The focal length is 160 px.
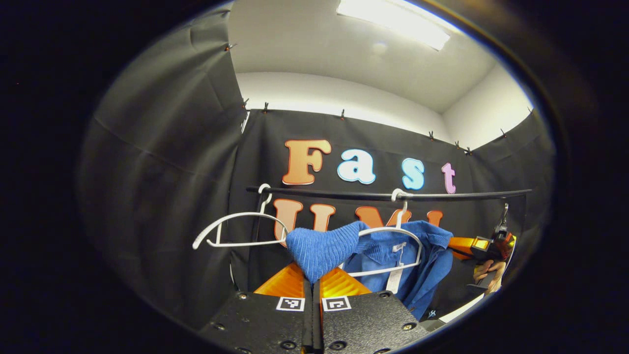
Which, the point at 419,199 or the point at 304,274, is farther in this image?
the point at 419,199

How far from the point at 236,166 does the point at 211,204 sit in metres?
0.308

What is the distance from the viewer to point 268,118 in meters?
1.000

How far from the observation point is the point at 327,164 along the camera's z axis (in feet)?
2.880

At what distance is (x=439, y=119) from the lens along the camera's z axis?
1.841 m

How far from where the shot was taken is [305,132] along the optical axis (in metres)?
0.957

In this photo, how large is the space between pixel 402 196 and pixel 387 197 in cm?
3.0

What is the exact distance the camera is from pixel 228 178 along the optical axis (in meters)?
0.765

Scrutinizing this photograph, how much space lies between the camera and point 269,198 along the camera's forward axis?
16.78 inches

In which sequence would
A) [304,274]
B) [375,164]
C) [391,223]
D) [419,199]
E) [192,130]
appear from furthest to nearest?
[375,164], [391,223], [192,130], [419,199], [304,274]

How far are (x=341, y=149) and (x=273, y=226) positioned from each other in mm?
632

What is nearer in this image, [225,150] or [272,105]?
[225,150]

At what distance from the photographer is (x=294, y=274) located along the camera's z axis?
3.86 inches

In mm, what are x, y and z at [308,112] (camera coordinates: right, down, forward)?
(-38, -541, 1038)

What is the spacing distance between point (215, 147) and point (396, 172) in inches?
40.00

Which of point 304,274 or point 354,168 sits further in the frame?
point 354,168

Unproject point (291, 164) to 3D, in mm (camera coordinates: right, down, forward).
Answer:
(-126, -91, 871)

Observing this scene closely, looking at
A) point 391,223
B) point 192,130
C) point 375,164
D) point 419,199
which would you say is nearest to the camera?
point 419,199

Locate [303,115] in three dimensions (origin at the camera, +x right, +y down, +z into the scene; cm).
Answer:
(-7.1, -50.6, 102.2)

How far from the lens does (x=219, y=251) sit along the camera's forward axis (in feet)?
1.954

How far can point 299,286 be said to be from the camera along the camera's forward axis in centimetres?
8.1

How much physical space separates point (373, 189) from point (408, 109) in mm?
1837

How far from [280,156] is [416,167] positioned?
85.9 cm
